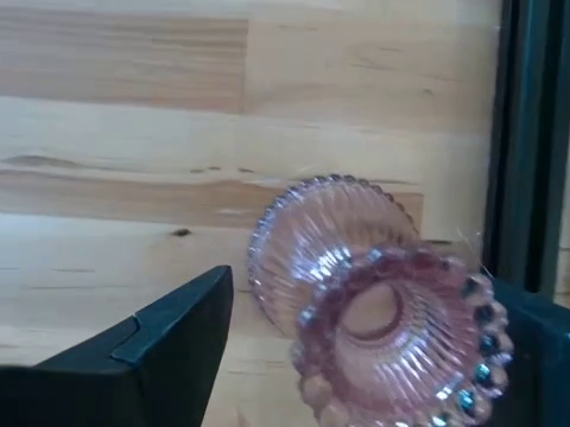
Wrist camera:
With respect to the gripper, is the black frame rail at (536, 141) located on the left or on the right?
Right!
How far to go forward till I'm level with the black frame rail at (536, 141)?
1.7 in along the approach axis.
